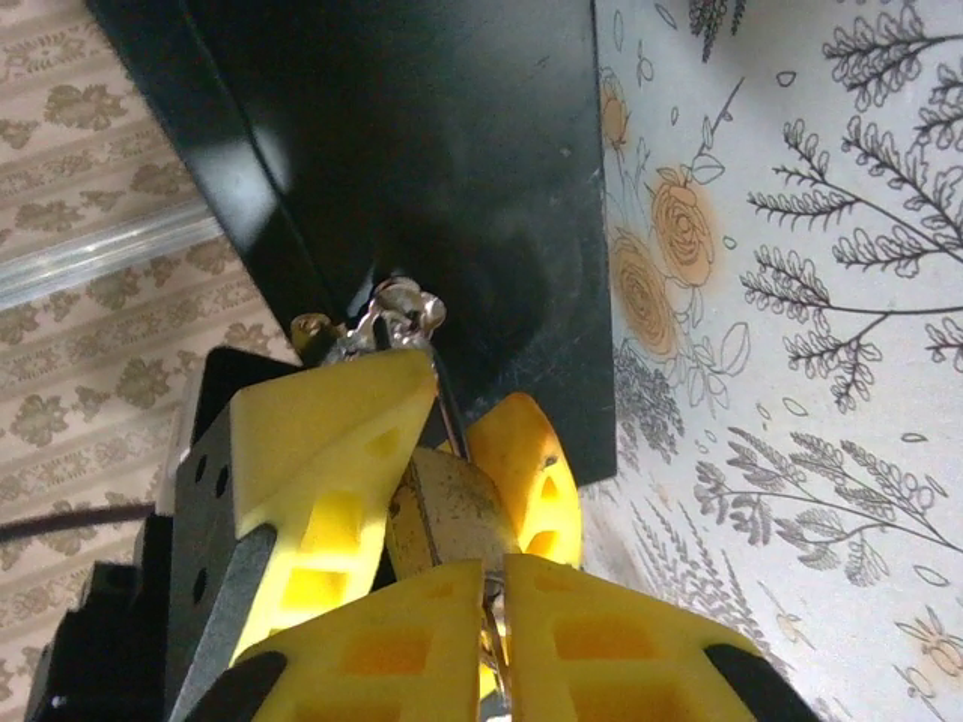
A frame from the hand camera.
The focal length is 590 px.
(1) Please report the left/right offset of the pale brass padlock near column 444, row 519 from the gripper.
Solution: Left: 0.8 cm
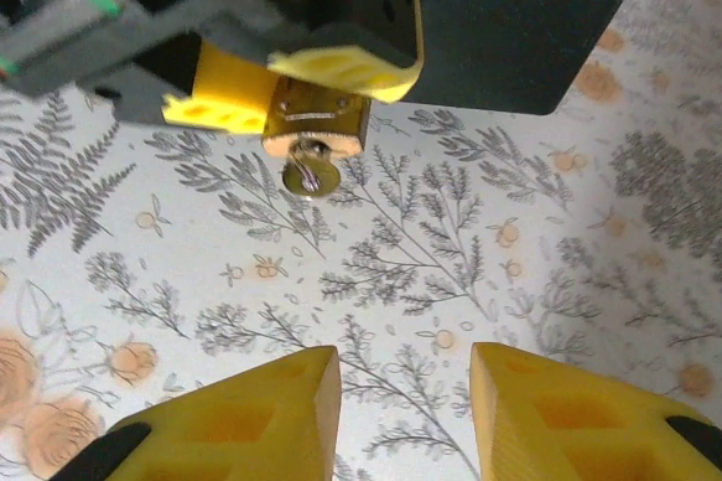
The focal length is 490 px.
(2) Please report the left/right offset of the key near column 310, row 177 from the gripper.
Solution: Left: 2.5 cm
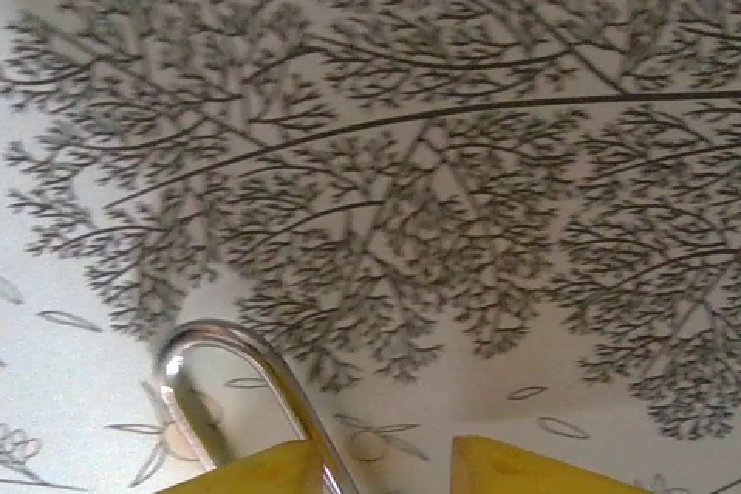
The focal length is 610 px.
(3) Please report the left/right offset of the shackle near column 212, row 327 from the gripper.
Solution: Left: 2.8 cm
